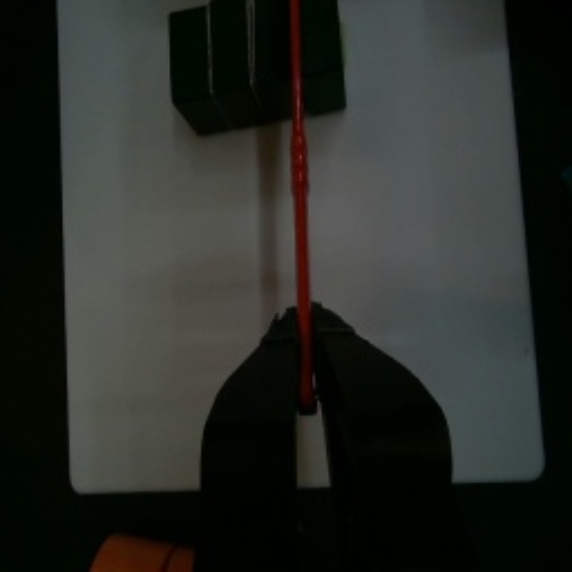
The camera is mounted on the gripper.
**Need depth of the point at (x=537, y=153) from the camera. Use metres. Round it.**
0.19 metres

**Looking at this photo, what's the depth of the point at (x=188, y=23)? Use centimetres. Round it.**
18 centimetres

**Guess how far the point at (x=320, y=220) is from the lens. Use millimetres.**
201 millimetres

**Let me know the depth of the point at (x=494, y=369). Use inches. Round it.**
7 inches

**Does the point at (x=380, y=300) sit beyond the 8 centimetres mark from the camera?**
yes

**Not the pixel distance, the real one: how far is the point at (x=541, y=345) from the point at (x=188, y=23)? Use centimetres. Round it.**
22 centimetres

